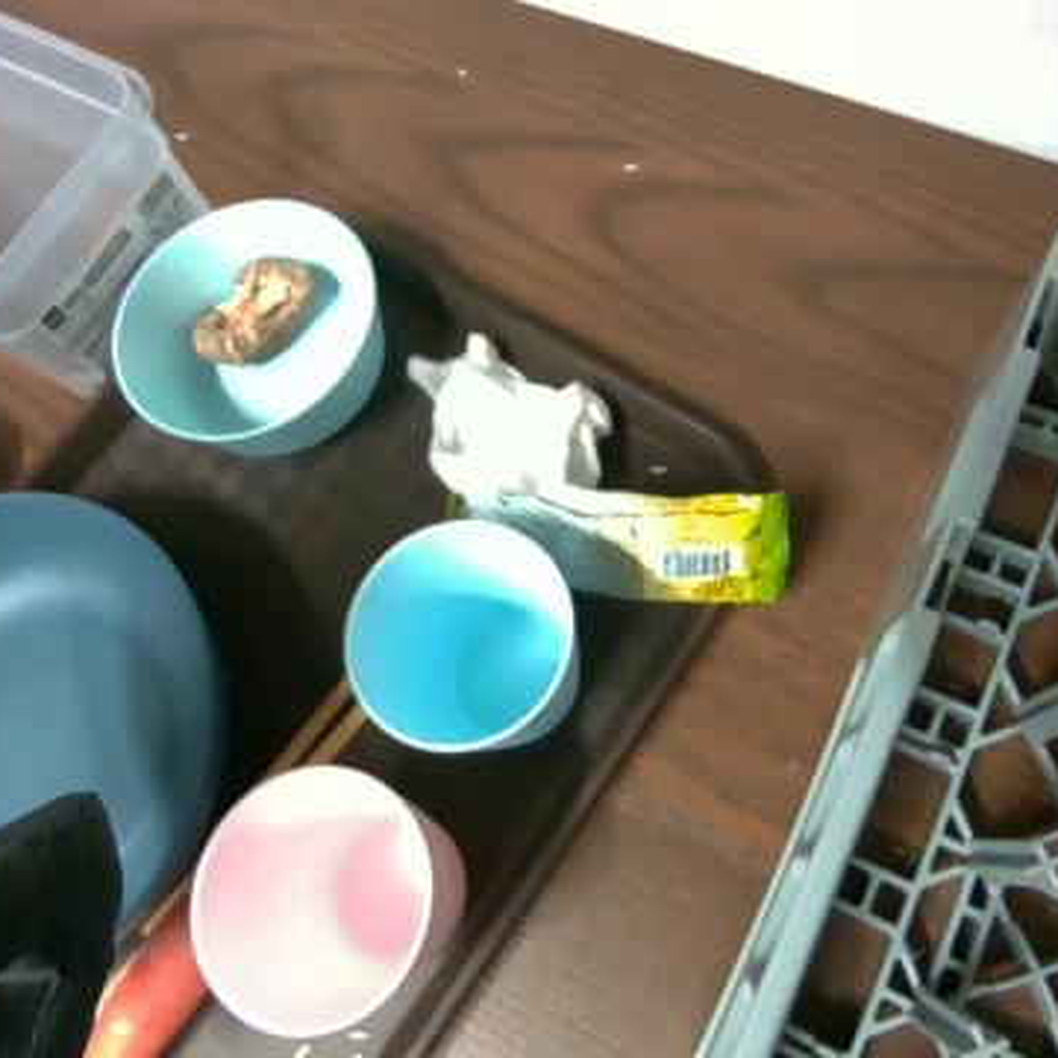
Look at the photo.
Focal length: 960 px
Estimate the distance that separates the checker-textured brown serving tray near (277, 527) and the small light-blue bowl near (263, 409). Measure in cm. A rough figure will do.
Roughly 6 centimeters in a straight line.
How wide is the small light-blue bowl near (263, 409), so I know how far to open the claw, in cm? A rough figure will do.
I'd say 12 centimeters.
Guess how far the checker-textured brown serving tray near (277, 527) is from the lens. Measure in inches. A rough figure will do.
17 inches or so.
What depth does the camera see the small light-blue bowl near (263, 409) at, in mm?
448 millimeters from the camera.
